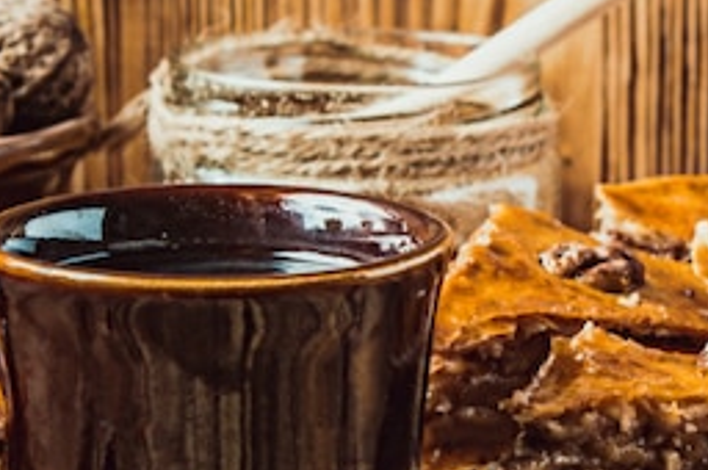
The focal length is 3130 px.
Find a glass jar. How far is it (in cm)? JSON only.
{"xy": [358, 123], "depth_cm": 65.7}
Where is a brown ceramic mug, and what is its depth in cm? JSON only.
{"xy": [197, 429], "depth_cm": 50.7}
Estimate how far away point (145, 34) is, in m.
0.74
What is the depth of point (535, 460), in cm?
54.5
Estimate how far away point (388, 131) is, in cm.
66.0
